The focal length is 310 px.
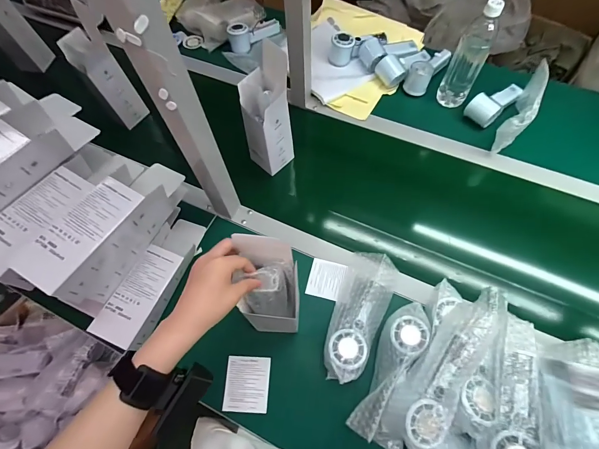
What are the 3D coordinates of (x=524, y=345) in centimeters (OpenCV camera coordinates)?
(29.8, 16.0, 41.7)

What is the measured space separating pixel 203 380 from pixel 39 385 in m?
0.851

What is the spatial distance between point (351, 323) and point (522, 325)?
0.230 metres

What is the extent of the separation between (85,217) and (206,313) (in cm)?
23.2

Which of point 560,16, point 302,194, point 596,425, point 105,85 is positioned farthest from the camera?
point 560,16

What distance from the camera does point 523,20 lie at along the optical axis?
1.248 metres

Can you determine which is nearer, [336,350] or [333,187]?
[336,350]

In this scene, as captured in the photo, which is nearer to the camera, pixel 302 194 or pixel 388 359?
pixel 388 359

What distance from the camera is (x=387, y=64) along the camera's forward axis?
75.0cm

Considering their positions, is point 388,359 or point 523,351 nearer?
point 523,351

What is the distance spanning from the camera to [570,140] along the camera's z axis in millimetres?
878

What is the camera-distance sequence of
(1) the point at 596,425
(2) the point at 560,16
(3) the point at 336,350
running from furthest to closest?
(2) the point at 560,16
(3) the point at 336,350
(1) the point at 596,425

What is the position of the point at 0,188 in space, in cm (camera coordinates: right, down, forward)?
(-37.9, -4.6, 39.8)

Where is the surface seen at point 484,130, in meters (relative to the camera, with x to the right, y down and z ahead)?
(0.425, -0.216, 0.722)

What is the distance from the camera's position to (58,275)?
384mm

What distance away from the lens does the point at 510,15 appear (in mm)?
1260

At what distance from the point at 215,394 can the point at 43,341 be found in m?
0.722

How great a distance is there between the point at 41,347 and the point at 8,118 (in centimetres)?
76.4

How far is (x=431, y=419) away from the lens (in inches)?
15.21

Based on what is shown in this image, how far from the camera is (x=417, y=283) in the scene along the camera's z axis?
56.2 cm

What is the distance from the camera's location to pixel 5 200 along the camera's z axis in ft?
1.369

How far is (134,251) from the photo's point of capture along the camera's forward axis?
51.0 cm

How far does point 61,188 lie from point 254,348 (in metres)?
0.380
